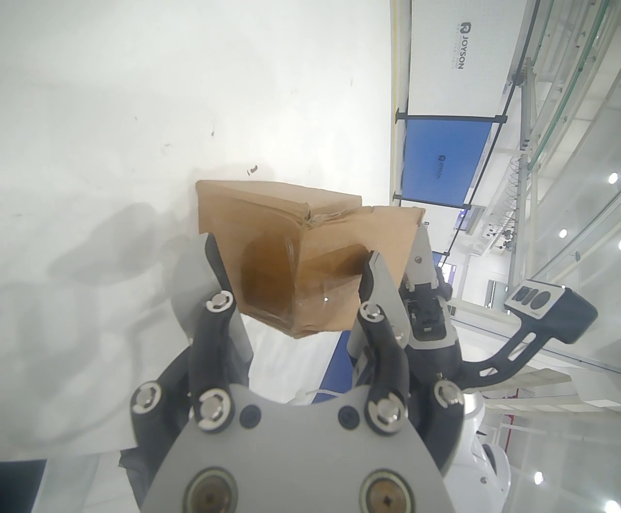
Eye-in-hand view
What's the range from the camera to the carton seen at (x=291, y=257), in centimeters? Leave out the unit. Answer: 11
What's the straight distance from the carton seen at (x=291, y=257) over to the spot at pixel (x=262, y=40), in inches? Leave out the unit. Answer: 6
